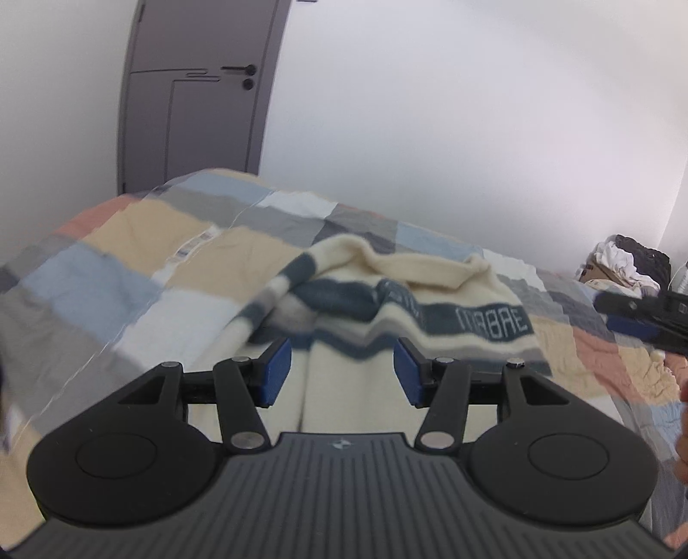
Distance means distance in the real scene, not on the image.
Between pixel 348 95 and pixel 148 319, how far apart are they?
4.176ft

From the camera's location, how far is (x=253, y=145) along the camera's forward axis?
1.468 metres

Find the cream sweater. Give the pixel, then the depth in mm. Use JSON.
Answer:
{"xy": [413, 301], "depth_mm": 523}

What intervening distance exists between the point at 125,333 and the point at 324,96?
1.311 m

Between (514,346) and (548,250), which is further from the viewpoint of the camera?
(548,250)

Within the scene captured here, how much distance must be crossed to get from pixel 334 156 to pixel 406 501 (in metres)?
1.497

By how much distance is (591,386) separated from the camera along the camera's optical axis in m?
0.466

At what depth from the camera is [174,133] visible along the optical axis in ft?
4.912

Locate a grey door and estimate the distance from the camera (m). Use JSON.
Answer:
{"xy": [201, 95], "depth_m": 1.385}

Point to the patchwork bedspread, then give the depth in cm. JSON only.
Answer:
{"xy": [128, 267], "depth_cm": 48.5}

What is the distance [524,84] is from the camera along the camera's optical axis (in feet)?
3.572

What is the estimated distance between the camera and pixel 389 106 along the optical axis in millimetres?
1282

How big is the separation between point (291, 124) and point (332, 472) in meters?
1.550

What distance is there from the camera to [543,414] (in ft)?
0.202

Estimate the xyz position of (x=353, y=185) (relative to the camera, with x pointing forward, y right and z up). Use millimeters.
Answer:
(1472, 48, 401)

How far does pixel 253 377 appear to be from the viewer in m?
0.101

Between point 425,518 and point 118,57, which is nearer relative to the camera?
point 425,518

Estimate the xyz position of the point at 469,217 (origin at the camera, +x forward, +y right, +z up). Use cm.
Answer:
(141.4, 58.6, 24.9)

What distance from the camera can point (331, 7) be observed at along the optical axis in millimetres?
1109
